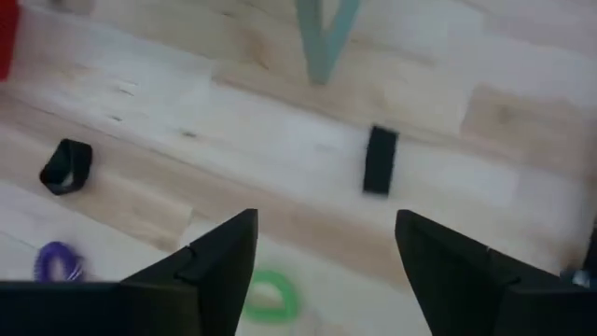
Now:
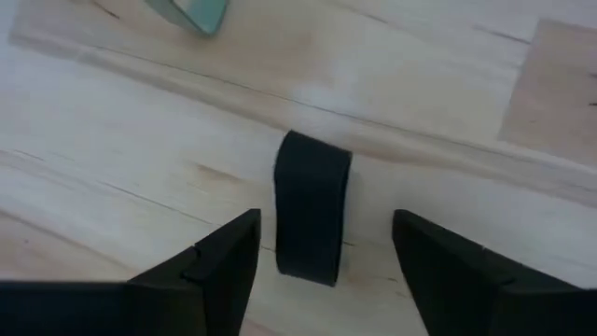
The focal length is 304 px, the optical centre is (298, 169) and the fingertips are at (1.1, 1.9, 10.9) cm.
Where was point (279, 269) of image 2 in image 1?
[364, 189]
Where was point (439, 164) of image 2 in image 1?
[435, 143]
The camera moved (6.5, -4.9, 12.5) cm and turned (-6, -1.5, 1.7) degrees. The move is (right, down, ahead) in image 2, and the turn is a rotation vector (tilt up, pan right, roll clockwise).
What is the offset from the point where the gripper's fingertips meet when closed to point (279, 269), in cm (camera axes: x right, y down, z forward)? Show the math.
In image 1: (364, 189)
Lens distortion: small
Corrected for the turn = (364, 189) rotated by (6, 1.5, -1.7) degrees = (372, 155)
Shift in y = 155 - 269 = -114 px
Pixels from centre = 155 - 169 = -14 px
Depth = (focal length * move down - pixels from centre * move ahead) / shift = (304 * (-4.9) - (-14) * 12.5) / (-114) = (-1489.6 - (-175)) / (-114) = -1314.6 / (-114) = 11.5 cm
Right of the camera = (x - centre x) * depth / focal length = (279 - 298) * 11.5 / 304 = -0.7 cm
Down from the camera = (y - centre y) * depth / focal length = (269 - 169) * 11.5 / 304 = 3.8 cm
From the fingertips = (right, down, depth) - fingertips = (-0.7, 3.8, 11.5) - (1.1, 1.9, 10.9) = (-1.8, 1.9, 0.6) cm
If I closed now, would that point be between the fingertips? no
